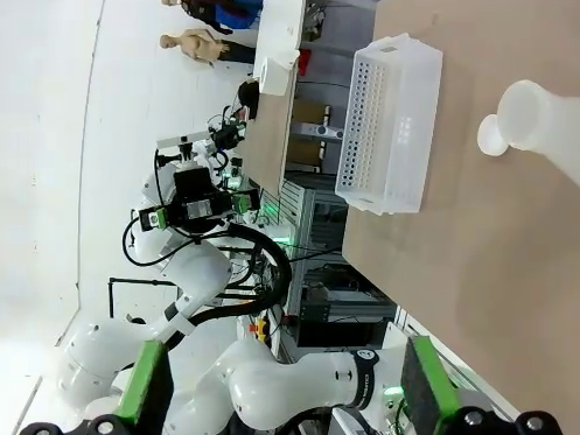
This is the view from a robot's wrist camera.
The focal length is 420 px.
| point column 505, row 44 z distance from camera (metres) | 0.47 |
| camera-to-point column 228, row 96 distance (metres) | 4.62 |
| range to point column 46, row 204 (metres) | 4.12 |
| closer one (point column 490, row 328, point column 119, row 268) | point column 490, row 328 |
| point column 35, row 247 depth value (metres) | 4.16 |
